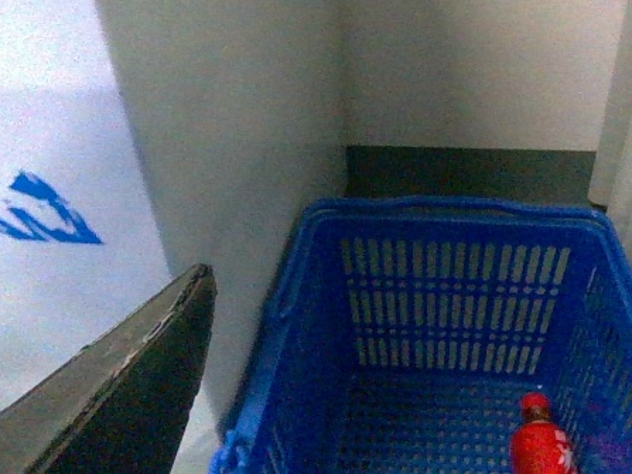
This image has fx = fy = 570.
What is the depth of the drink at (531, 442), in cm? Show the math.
Real size ≈ 6.3 cm
Opposite edges: (511, 442), (569, 442)
Apparent size = 569 − 511 = 58 px
Distance from the camera = focal length × real size ÷ apparent size = 570 × 6.3 ÷ 58 = 61.9 cm
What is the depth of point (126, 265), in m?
0.290
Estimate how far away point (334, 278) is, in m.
0.625
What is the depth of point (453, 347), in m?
0.705
